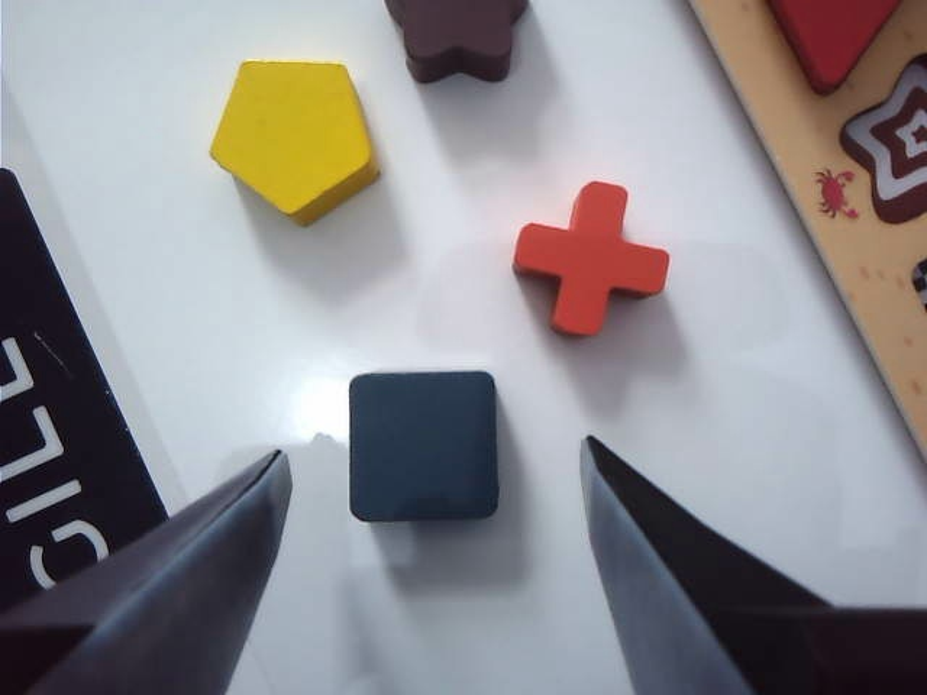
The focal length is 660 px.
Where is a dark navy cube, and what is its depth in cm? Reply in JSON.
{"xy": [423, 427], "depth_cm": 14.5}
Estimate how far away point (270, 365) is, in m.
0.16
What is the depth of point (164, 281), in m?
0.16
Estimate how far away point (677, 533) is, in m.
0.08
